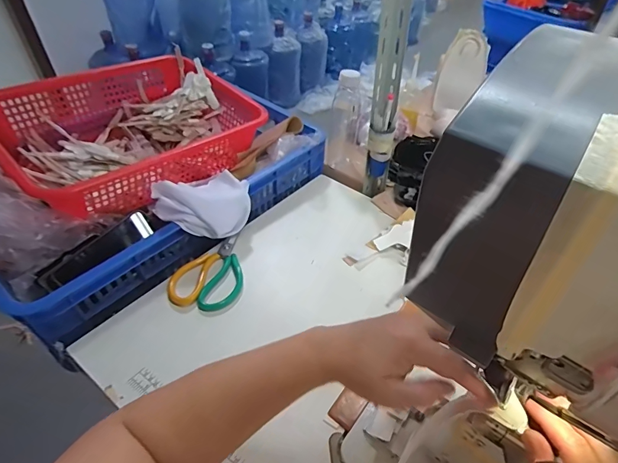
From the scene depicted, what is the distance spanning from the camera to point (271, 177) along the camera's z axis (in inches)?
28.99

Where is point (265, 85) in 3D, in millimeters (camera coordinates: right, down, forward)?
(-239, -818, 2251)

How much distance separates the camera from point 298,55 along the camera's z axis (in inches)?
92.17

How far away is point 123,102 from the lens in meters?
0.827

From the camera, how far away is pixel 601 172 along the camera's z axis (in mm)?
117

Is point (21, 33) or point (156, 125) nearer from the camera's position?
point (156, 125)

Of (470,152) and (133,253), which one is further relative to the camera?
(133,253)

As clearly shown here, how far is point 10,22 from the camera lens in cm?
176.2

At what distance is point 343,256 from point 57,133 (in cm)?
58.0

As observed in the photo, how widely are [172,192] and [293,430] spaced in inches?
14.80

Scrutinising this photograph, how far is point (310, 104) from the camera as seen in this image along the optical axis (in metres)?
2.527

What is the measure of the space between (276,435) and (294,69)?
2.247 meters

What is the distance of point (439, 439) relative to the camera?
418 mm

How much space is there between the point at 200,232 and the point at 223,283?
9.4 centimetres

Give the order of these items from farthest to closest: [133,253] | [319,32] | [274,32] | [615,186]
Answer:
[319,32] → [274,32] → [133,253] → [615,186]

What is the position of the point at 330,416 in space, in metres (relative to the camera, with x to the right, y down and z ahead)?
(0.026, 0.219, 0.467)

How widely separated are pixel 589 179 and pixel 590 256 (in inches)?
1.10

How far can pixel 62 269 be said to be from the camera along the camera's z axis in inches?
24.05

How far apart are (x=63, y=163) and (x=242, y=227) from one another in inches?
12.75

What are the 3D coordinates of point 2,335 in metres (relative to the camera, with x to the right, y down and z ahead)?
(-1.006, 0.344, 1.386)

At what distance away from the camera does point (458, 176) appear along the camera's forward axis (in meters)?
0.158

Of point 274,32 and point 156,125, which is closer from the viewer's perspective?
point 156,125

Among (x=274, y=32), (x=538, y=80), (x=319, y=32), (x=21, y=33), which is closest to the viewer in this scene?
(x=538, y=80)
